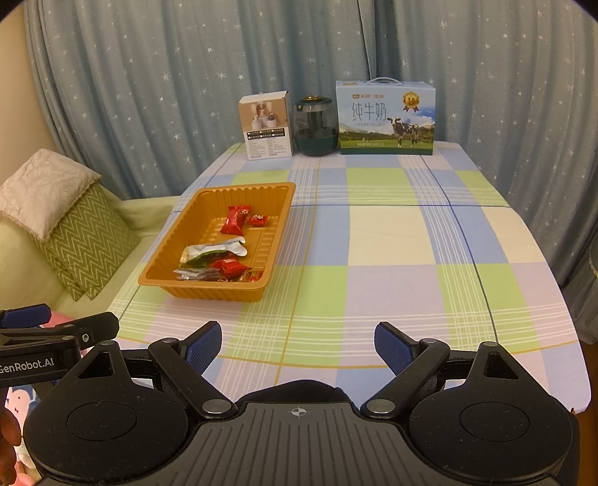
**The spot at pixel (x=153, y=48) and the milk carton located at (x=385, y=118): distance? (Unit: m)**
around 0.887 m

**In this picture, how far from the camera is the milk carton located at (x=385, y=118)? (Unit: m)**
around 0.668 m

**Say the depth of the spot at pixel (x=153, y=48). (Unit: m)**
around 0.723 m

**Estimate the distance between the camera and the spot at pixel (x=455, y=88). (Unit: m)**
around 0.699 m

